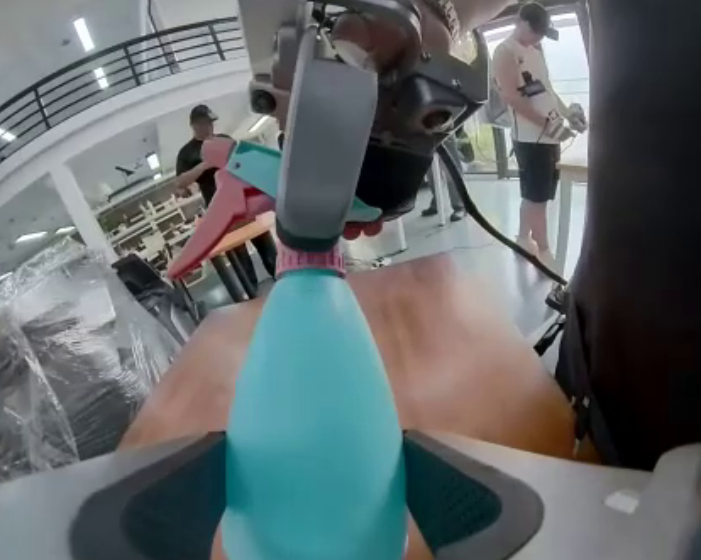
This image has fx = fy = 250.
(1) Would the spot at [170, 378] be farther from the viewpoint than the spot at [312, 452]?
Solution: Yes.
(2) What distance is the spot at [386, 139] from the camera at, in m? A rough figure will do.
Solution: 0.16 m.
(3) What is the depth value of the bottle located at [314, 425], in m? A rough figure will do.
Solution: 0.06 m.
(4) I need to know: is the spot at [209, 80] nearer the camera than the spot at [78, 256] is?
Solution: No.
(5) Looking at this photo, what's the depth of the spot at [317, 374], in m? A rough figure will do.
Solution: 0.07 m.
(6) Estimate the camera's range to the spot at [88, 281]. [m] A rough figure will do.
Solution: 0.41 m.
(7) Give an estimate of the distance between the bottle located at [314, 425] and the spot at [78, 256]. [m] A rough figure will do.
Solution: 0.74 m.
